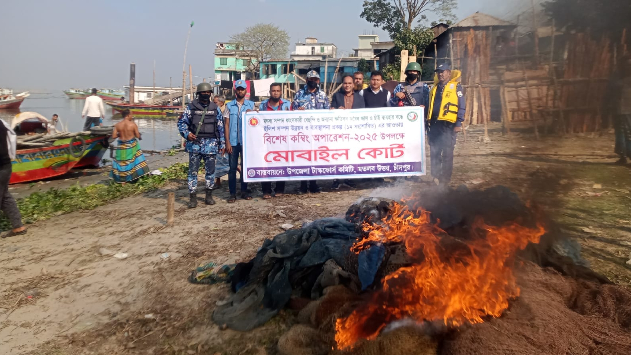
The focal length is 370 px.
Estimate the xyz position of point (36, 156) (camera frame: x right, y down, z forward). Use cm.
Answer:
(-763, -57, 1018)

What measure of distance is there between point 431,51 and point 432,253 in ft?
70.9

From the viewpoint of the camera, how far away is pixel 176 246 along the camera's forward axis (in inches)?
195

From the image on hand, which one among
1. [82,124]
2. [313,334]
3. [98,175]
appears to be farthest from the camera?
[82,124]

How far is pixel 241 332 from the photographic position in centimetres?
312

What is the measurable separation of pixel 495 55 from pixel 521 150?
3124 mm

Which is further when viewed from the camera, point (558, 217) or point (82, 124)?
point (82, 124)

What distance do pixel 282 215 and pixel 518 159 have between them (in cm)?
574

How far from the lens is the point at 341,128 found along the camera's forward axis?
6.99 m

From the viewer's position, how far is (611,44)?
3553 millimetres

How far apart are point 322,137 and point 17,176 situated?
881 cm

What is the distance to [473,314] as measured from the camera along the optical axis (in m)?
2.67

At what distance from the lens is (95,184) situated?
9234 millimetres

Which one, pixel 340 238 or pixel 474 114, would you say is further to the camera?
pixel 474 114

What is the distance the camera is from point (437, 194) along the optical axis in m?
4.78

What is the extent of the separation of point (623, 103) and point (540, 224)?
7.57ft

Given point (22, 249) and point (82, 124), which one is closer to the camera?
point (22, 249)

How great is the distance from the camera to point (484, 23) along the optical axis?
4.74m

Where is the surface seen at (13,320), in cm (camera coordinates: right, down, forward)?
(-279, 132, 344)

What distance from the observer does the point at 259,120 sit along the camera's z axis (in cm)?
686

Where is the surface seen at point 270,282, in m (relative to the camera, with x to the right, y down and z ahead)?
(-0.42, 0.98, 3.48)

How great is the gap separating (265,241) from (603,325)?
2.94 meters

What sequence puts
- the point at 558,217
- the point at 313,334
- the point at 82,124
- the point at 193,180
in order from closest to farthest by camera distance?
the point at 313,334
the point at 558,217
the point at 193,180
the point at 82,124
